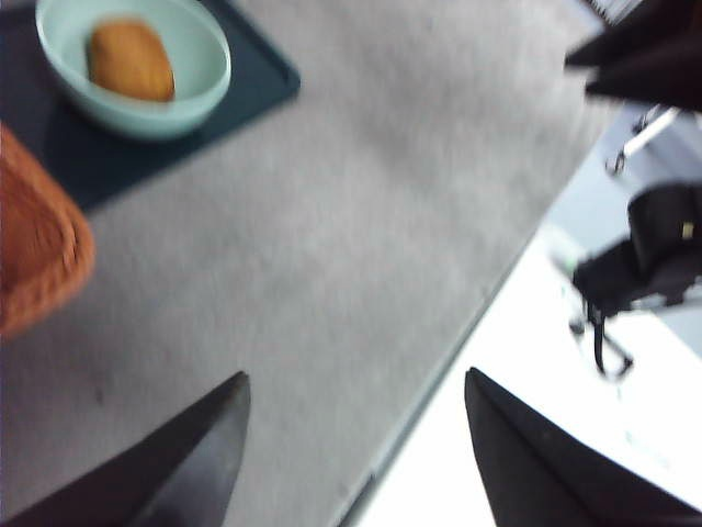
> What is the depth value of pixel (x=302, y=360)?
351 millimetres, roughly.
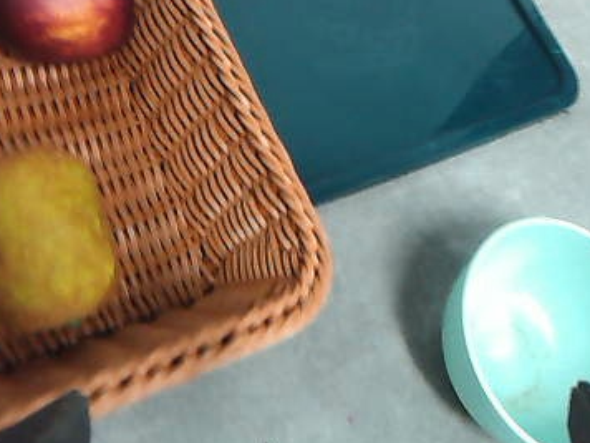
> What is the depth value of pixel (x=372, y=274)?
393 millimetres, roughly.
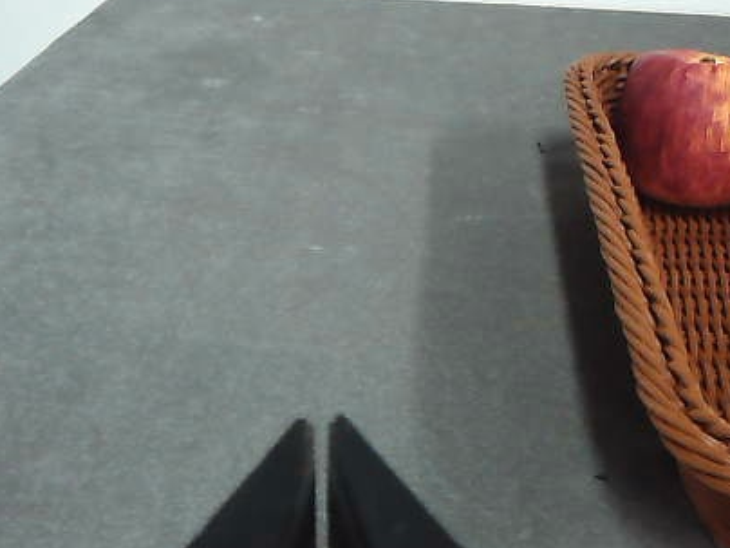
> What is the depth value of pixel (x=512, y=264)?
370 millimetres, roughly.
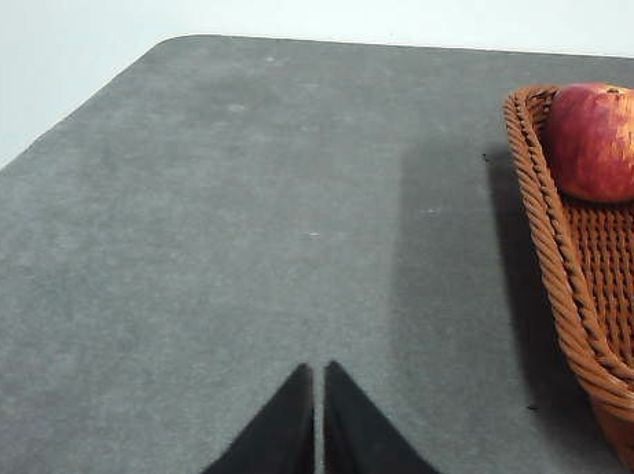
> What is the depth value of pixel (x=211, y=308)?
316 millimetres, roughly.
